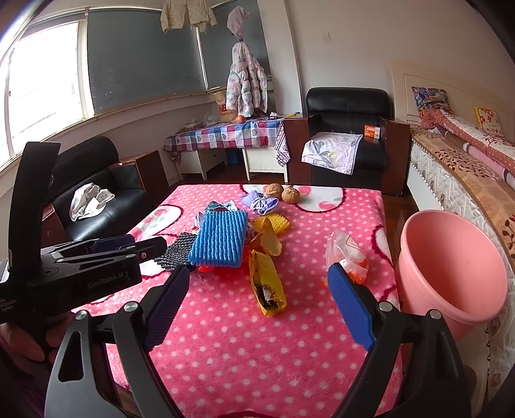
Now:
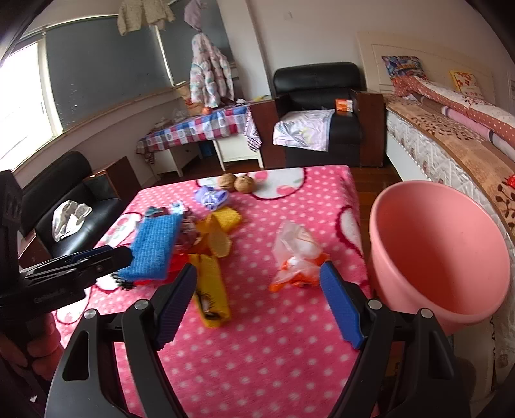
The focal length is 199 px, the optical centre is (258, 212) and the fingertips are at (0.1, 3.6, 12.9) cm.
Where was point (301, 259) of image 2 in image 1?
[350, 261]
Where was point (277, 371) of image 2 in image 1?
[326, 354]
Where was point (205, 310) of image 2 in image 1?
[267, 298]
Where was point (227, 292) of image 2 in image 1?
[282, 286]
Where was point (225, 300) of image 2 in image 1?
[282, 292]
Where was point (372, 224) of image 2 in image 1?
[403, 240]
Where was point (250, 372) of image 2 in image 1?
[302, 355]
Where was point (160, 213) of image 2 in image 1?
[223, 209]
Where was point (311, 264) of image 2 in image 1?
[358, 266]
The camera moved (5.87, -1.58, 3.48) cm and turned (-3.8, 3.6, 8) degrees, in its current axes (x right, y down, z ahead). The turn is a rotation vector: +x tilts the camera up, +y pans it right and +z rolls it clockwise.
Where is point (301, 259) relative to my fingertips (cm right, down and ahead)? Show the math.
In image 1: (350, 261)
Lens distortion: too large to triangulate
Estimated depth ≈ 18.0 cm
Right of the camera ≈ 4.0 cm
Down from the camera ≈ 4.4 cm
Offset = (right, down, depth) - fingertips = (4.0, 4.4, 18.0) - (0.1, 3.6, 12.9) = (3.9, 0.8, 5.1) cm
Between the fingers? no
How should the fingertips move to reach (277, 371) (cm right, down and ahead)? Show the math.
In image 1: (326, 354)
Lens distortion: too large to triangulate
Estimated depth ≈ 12.7 cm
Right of the camera ≈ 1.6 cm
Down from the camera ≈ 13.5 cm
Offset = (right, down, depth) - fingertips = (1.6, 13.5, 12.7) - (0.1, 3.6, 12.9) = (1.5, 9.9, -0.2) cm
Between the fingers? no
